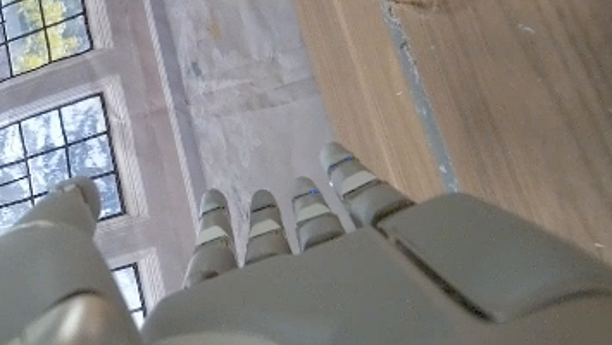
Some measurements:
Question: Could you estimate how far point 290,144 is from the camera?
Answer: Somewhere near 53.1 cm.

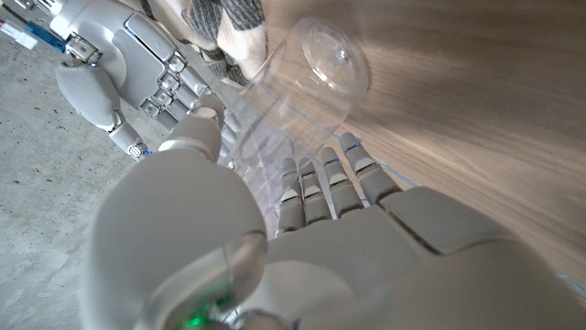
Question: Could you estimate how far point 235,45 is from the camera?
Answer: Somewhere near 21.4 cm.

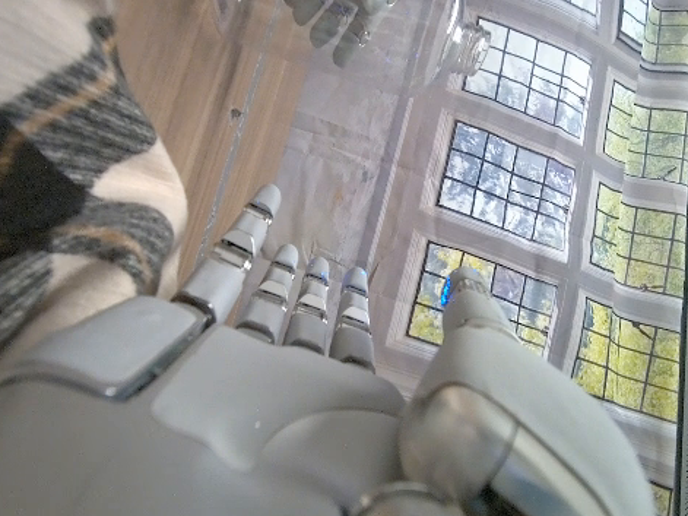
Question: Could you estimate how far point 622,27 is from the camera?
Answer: Somewhere near 76.0 cm.

